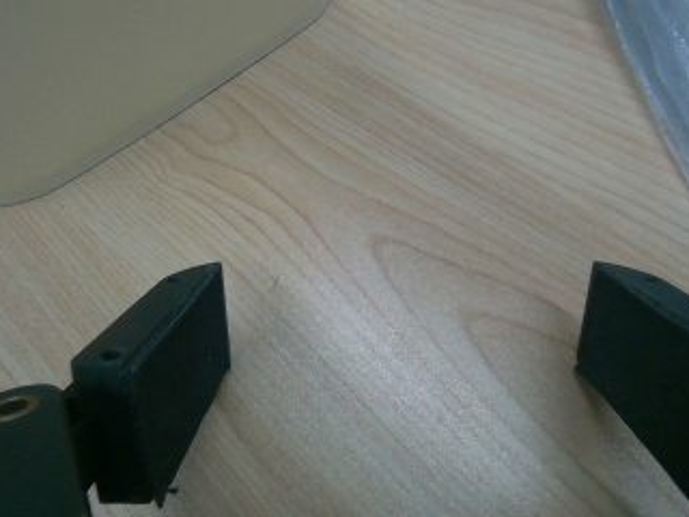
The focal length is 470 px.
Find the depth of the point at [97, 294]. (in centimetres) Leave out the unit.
11.4

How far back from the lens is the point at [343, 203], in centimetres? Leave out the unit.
12.3

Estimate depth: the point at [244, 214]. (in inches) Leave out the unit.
4.8

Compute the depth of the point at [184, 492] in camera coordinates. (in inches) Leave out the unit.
3.6

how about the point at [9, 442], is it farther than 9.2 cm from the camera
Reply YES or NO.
NO

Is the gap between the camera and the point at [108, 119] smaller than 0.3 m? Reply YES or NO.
YES

